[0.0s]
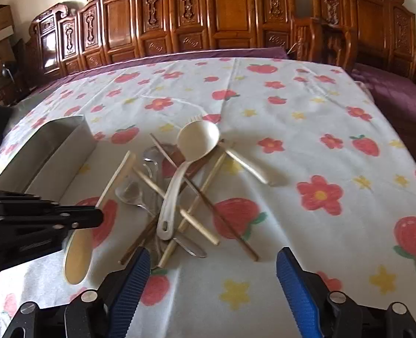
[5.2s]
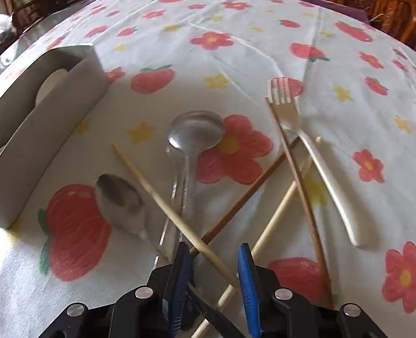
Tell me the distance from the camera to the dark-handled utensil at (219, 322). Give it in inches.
Roughly 4.1 inches.

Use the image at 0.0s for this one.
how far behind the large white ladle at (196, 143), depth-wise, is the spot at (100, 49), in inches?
Roughly 38.3 inches.

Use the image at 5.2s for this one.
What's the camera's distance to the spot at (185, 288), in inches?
Roughly 3.4 inches.

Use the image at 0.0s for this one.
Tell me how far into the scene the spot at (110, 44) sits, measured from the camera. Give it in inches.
Roughly 49.0 inches.

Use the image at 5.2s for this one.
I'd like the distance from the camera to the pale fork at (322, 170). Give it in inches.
Roughly 6.1 inches.

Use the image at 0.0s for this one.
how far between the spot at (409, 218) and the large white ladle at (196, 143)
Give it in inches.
Roughly 11.2 inches.

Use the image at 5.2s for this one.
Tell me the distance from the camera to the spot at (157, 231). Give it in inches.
Roughly 5.7 inches.

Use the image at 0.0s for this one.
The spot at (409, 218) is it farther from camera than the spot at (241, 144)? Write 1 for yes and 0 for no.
0

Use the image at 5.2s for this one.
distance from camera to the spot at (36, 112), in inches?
Roughly 6.0 inches.

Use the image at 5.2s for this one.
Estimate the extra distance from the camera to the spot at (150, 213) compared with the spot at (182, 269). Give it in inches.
Roughly 2.2 inches.

